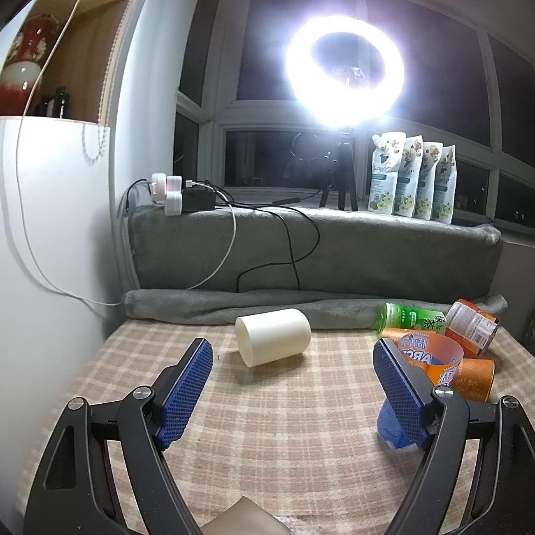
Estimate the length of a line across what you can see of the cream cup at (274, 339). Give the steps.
Physical span: about 7.1 cm
Opposite edges: (269, 312), (278, 360)
Span in pixels = sqrt((278 - 269)^2 + (360 - 312)^2) = 49 px
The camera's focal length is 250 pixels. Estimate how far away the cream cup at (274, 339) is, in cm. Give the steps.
Depth = focal length * physical span / span in pixels = 250 * 7.1 / 49 = 36.2 cm
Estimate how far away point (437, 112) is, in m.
1.027
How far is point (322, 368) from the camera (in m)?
0.362
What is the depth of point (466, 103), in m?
0.990
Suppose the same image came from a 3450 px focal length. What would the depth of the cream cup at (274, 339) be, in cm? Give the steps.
Depth = focal length * physical span / span in pixels = 3450 * 7.1 / 49 = 499.9 cm
